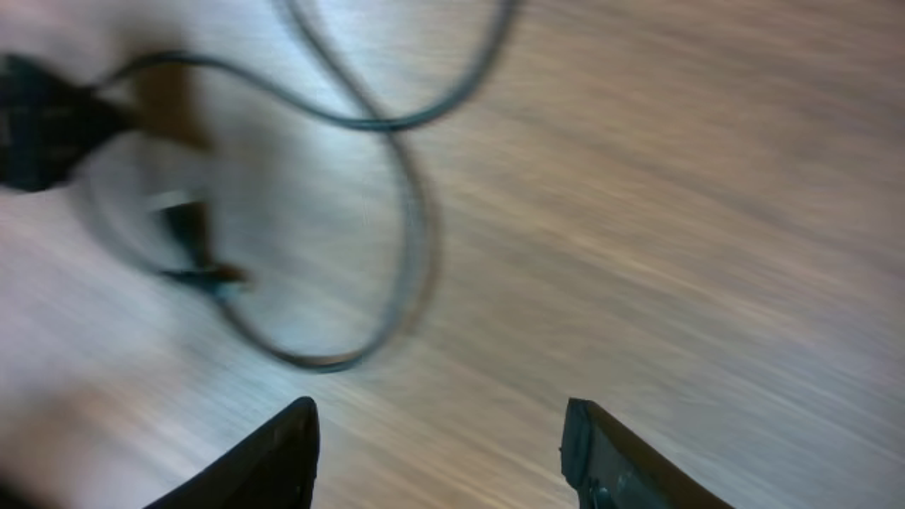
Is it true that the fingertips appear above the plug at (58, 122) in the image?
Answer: no
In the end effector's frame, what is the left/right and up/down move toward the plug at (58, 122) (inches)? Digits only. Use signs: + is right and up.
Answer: -8.0, 1.4
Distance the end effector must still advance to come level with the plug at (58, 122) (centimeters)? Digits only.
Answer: 17.1
